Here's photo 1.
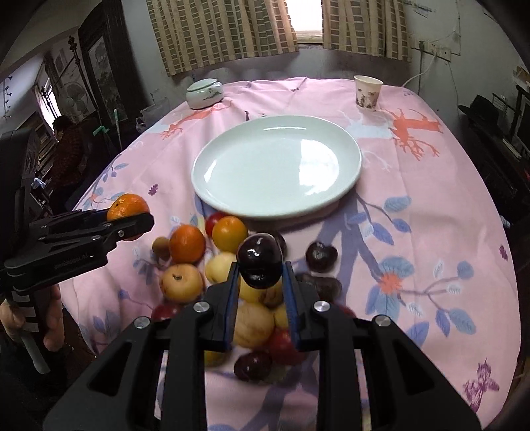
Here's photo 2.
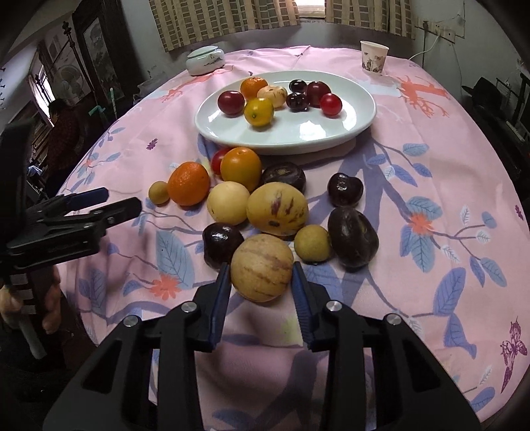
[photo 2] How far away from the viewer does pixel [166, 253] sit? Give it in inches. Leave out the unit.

6.7

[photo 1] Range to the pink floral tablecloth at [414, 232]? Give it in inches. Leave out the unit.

7.7

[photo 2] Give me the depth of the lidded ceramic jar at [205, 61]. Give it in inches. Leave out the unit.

19.4

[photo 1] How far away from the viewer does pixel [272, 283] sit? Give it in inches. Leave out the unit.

4.6

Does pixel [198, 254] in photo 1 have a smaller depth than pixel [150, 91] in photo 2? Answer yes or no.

yes

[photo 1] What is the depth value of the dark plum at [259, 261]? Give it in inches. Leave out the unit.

4.3

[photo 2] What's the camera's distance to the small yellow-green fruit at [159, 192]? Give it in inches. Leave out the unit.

7.9

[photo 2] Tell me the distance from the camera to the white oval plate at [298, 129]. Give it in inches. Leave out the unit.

9.3

